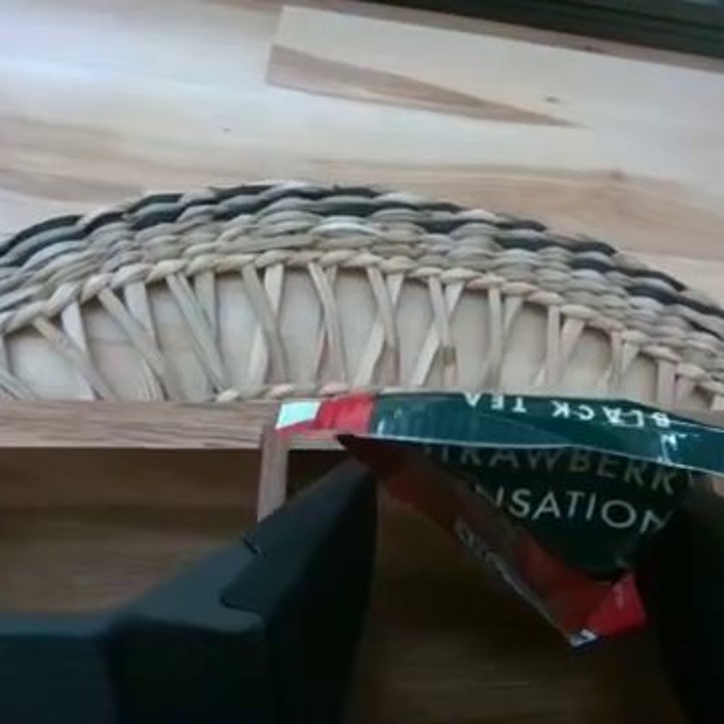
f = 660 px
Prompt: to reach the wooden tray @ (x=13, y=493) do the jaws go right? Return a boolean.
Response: false

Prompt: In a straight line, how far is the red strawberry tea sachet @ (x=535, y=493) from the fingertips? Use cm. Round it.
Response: 3 cm

